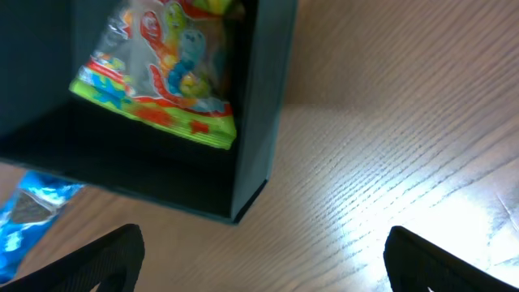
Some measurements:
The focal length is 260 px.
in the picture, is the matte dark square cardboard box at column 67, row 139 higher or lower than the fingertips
higher
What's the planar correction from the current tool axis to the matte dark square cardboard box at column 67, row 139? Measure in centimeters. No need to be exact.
left 18 cm, then down 3 cm
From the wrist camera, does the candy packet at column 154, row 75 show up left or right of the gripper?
left
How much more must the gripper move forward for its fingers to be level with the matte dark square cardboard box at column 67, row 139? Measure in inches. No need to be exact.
6 in
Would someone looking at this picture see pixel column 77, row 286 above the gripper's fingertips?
no
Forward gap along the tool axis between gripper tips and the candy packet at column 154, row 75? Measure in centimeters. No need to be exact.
10 cm
